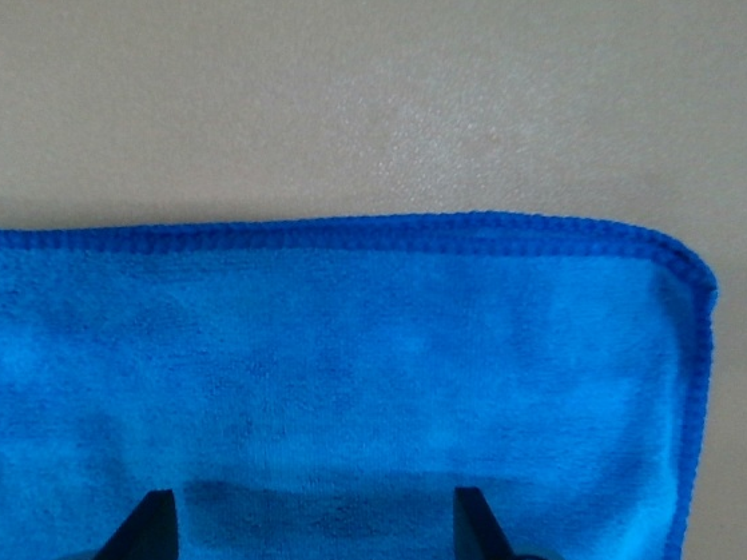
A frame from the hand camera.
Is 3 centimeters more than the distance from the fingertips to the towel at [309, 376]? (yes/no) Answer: no
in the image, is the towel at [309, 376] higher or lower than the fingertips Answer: higher
